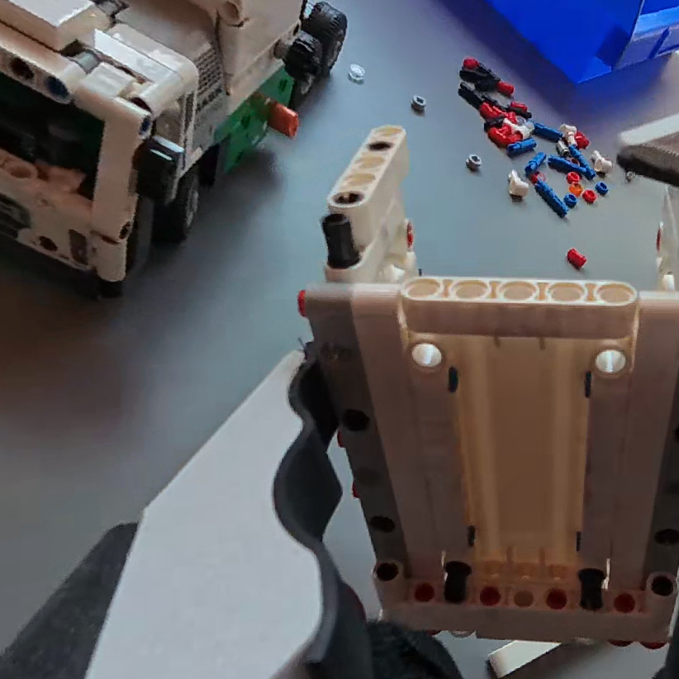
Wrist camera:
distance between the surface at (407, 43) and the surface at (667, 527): 35.9 centimetres
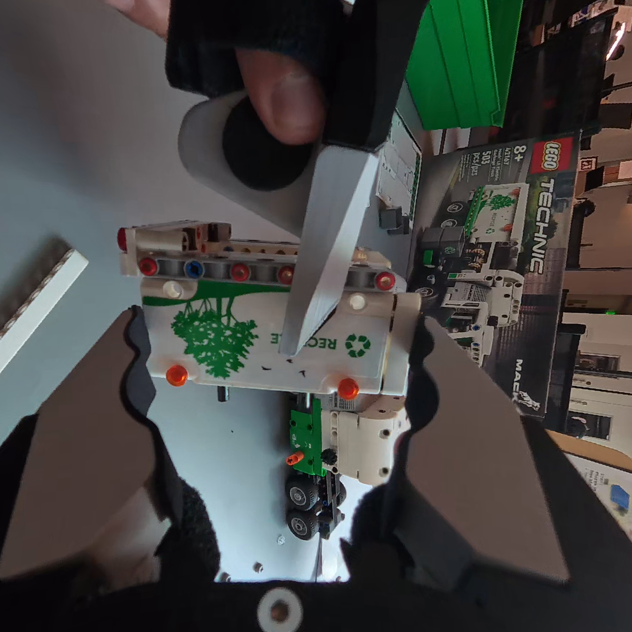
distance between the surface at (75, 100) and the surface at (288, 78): 13.5 centimetres
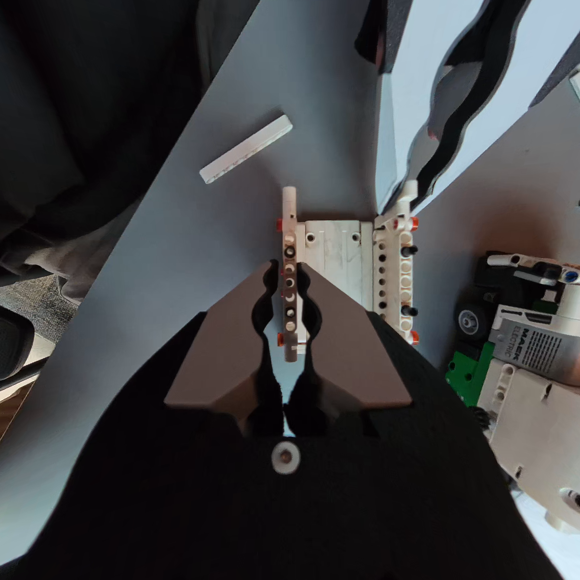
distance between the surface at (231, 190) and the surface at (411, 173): 13.1 centimetres
